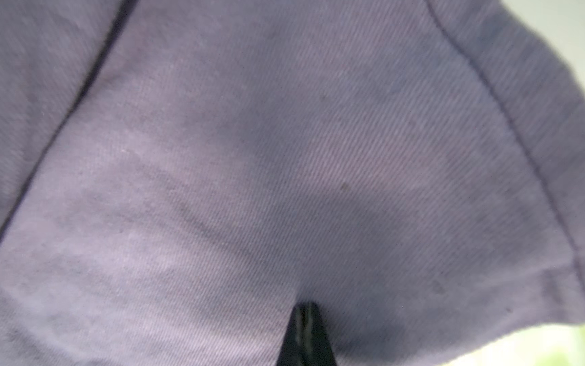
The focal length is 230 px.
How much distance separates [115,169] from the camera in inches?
3.72

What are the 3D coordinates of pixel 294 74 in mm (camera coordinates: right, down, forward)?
(1, -37, 83)

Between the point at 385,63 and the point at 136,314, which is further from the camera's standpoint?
the point at 136,314

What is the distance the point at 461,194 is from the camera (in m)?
0.077

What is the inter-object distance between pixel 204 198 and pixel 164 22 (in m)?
0.063

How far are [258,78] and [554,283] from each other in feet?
0.423

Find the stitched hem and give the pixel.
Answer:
(552, 148)

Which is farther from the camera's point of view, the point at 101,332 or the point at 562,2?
the point at 101,332

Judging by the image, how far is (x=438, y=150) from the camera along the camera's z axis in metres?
0.076

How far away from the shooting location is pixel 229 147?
0.291ft

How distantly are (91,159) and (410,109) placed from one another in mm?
124

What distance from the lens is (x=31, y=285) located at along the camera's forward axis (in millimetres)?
107

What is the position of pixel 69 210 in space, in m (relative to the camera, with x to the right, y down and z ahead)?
(-0.094, 0.011, 0.100)

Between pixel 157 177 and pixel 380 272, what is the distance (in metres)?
0.093

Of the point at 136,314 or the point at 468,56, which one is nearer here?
the point at 468,56

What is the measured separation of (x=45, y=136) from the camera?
9.8cm

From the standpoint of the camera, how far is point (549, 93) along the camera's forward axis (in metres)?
0.069

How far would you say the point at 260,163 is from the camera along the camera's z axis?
0.087 m
